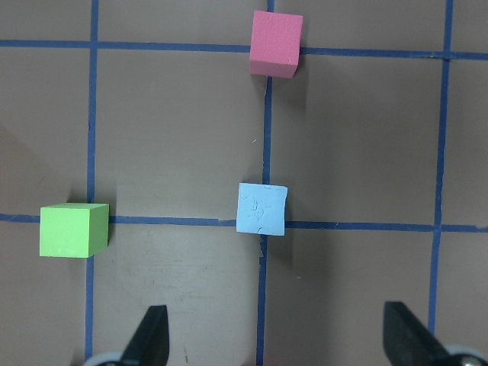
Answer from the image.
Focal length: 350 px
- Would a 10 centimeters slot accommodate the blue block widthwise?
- yes
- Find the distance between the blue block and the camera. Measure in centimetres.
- 42.8 centimeters.
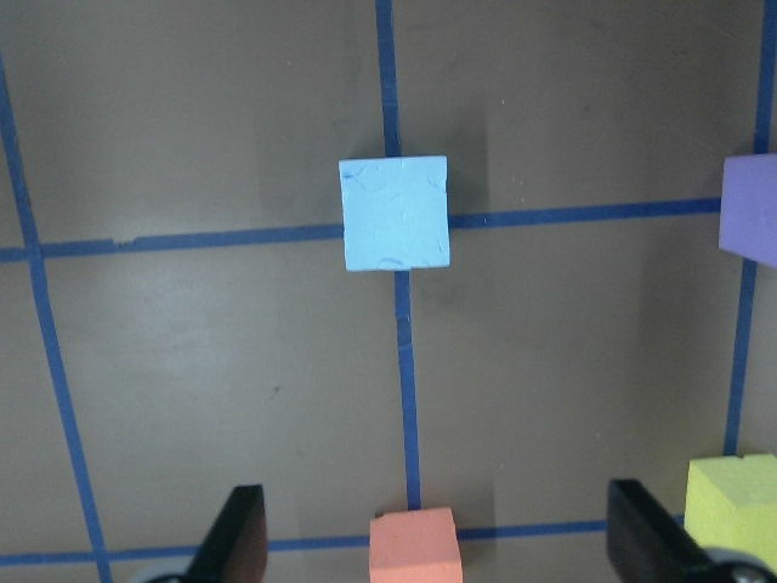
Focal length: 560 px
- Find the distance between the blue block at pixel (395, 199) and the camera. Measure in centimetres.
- 31.0 centimeters.
